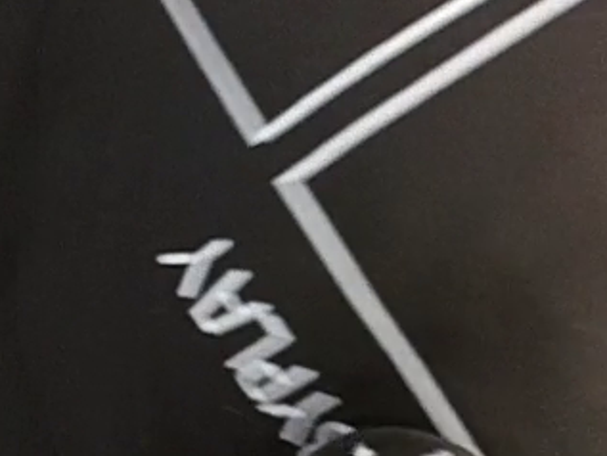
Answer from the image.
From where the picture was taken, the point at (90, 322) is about 10.8 cm away.
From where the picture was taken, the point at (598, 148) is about 8.5 cm away.
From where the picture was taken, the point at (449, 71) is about 9.0 cm away.
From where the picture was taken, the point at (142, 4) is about 10.3 cm away.
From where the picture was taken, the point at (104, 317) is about 10.8 cm away.
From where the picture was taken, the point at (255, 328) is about 10.0 cm away.
